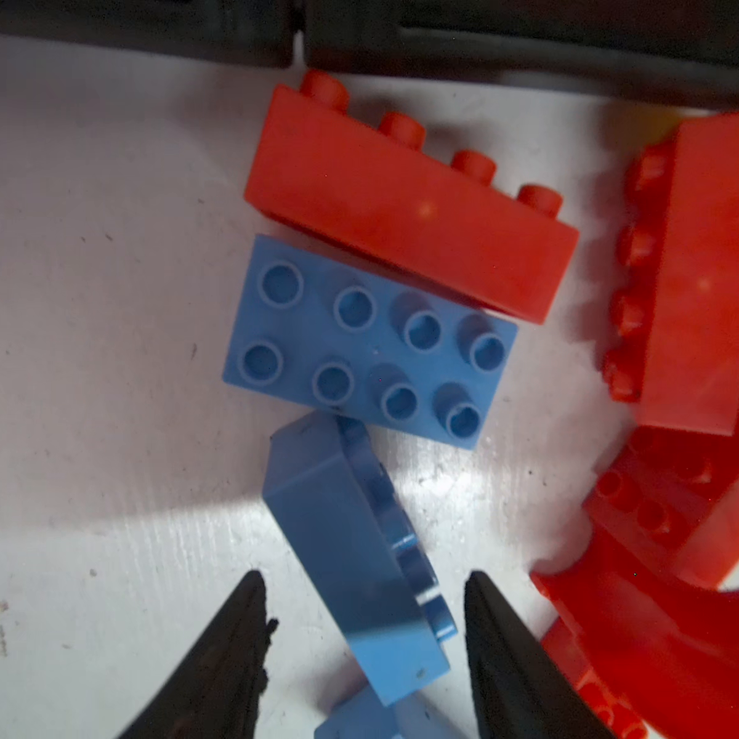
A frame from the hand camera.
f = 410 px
physical length of the studs-up blue brick at (351, 345)	6 cm
the studs-up blue brick at (351, 345) width	3 cm
estimated depth of the studs-up blue brick at (351, 345)	10 cm
